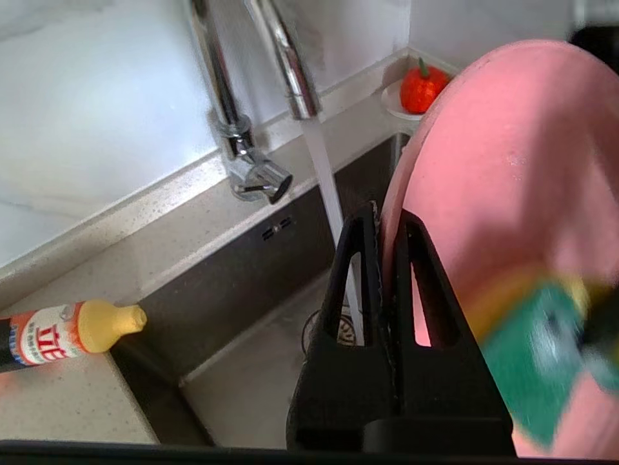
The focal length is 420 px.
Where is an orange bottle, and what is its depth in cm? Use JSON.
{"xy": [33, 336], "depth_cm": 38.1}
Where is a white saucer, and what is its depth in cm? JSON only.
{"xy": [399, 110], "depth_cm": 59.2}
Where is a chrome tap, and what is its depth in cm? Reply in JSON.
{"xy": [285, 57], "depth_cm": 26.4}
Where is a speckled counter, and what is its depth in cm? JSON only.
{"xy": [21, 413], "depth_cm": 38.5}
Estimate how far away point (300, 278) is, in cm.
65.4
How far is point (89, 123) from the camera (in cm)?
40.6
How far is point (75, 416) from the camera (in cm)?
38.2
